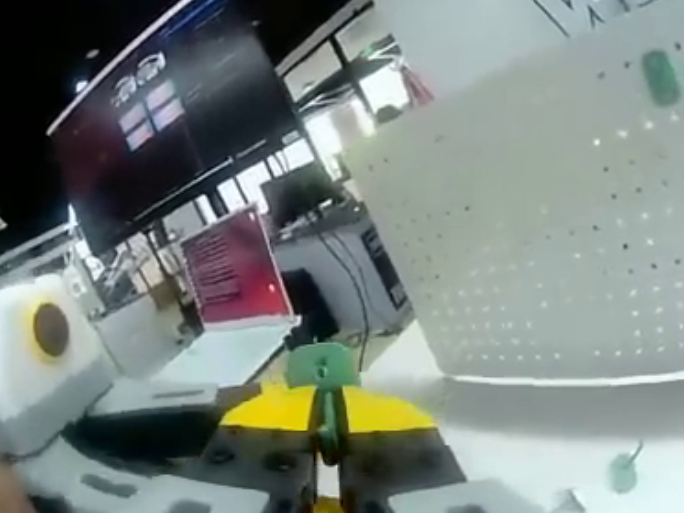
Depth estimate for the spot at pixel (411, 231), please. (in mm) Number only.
464
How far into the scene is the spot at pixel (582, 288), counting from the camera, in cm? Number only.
34.4
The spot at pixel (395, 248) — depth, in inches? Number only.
19.5
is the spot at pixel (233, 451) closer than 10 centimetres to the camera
yes
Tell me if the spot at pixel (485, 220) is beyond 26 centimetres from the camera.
yes
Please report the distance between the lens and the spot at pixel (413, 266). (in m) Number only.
0.491
